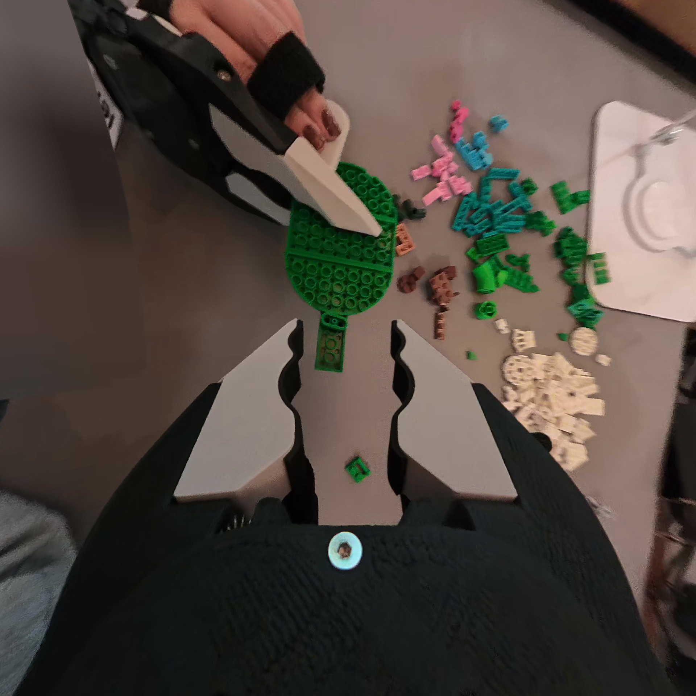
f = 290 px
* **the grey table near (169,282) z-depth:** 21.7 centimeters.
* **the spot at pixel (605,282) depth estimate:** 29.9 centimeters.
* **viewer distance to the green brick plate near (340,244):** 17.2 centimeters.
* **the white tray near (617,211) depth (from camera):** 31.1 centimeters.
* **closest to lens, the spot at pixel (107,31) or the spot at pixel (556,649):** The spot at pixel (556,649).
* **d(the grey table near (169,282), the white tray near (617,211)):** 44.1 centimeters.
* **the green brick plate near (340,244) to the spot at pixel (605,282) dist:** 29.5 centimeters.
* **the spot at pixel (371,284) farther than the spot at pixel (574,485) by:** 11.0 centimeters.
